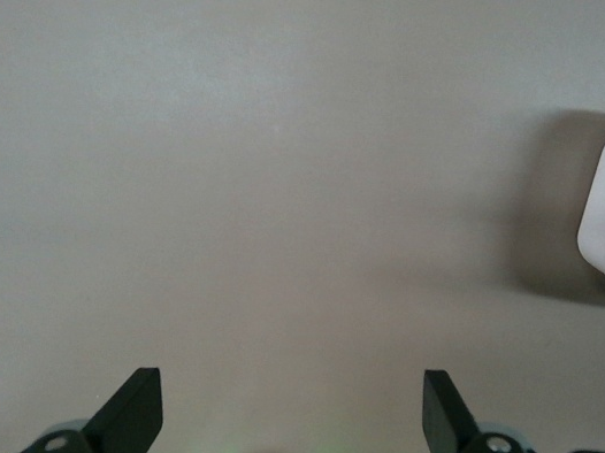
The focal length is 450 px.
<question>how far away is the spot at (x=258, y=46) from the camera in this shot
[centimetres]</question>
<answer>57.7 cm</answer>
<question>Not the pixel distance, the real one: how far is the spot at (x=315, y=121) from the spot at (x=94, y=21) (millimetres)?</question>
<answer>316 mm</answer>
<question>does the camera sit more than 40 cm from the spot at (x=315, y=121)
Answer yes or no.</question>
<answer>Yes</answer>
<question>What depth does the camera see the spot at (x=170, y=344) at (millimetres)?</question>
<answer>668 mm</answer>
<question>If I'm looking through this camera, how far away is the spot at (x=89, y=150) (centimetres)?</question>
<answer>62.2 cm</answer>
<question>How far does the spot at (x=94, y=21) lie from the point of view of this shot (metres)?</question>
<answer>0.587 m</answer>
